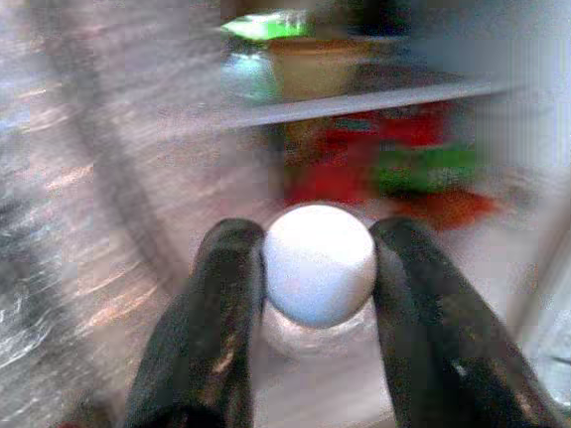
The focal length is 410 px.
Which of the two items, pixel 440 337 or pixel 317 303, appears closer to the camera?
pixel 440 337

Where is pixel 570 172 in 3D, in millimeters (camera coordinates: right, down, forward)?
(334, -49, 470)

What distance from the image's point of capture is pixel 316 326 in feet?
0.295

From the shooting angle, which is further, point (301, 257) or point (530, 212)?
point (530, 212)

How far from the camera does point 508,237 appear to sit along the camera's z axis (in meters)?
0.547

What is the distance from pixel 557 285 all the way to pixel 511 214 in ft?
0.334

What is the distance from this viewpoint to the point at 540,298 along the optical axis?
0.520 meters

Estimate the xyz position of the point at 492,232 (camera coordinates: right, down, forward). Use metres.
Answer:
(0.290, 0.026, 0.565)

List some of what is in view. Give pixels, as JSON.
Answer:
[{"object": "round white-topped clear container", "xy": [319, 264]}]

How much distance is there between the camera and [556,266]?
1.625ft

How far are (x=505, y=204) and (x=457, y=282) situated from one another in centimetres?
53.9

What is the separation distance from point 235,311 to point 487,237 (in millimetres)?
587

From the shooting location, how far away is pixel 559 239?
0.487 m

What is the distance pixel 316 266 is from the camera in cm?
8.9

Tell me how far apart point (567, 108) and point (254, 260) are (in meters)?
0.513

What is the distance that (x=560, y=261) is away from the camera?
1.608 ft

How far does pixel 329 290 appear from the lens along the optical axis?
0.088 meters
